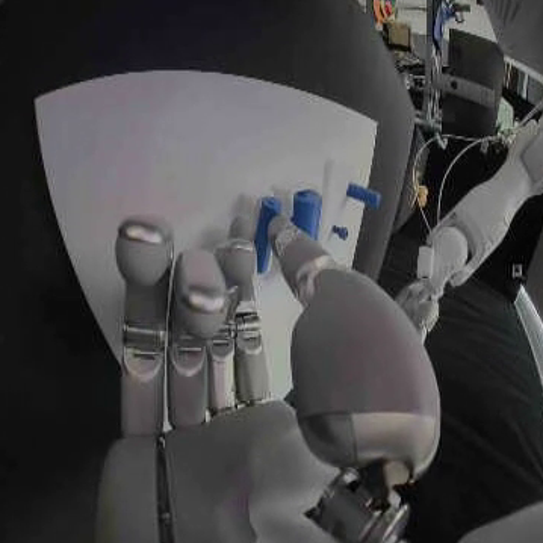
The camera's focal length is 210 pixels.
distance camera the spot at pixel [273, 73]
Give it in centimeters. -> Approximately 12.4 cm
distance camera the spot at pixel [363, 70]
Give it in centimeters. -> Approximately 20.4 cm
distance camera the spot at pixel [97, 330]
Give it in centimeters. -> Approximately 9.3 cm
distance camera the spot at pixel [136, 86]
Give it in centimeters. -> Approximately 7.0 cm
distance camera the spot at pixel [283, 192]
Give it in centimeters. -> Approximately 16.9 cm
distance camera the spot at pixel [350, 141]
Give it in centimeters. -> Approximately 22.5 cm
